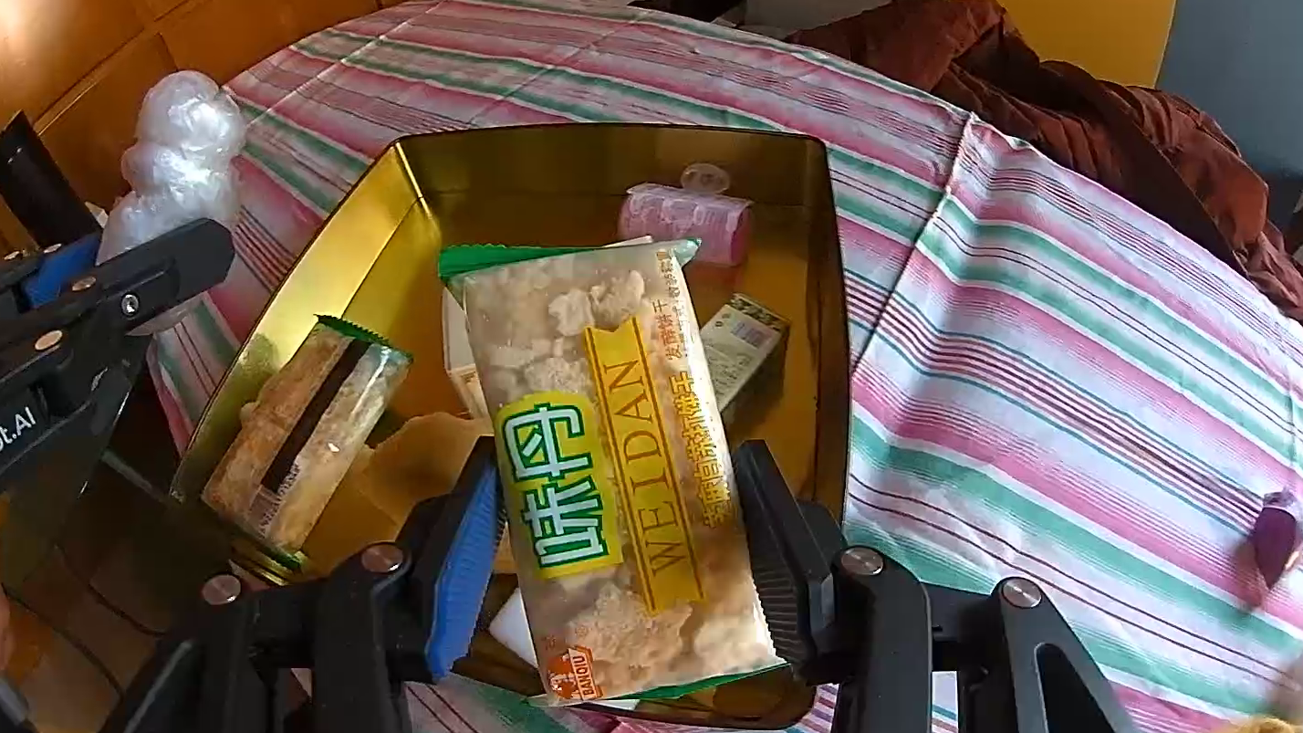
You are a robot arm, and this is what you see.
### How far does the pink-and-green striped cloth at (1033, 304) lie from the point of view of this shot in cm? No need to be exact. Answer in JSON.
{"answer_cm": 25}

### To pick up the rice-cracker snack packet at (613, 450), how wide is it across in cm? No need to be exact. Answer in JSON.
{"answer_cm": 4}

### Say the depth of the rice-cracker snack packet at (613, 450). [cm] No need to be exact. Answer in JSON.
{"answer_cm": 10}

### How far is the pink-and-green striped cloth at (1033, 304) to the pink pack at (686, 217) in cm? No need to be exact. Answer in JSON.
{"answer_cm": 21}

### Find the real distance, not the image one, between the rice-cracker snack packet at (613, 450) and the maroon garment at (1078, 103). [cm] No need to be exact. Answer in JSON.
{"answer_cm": 57}

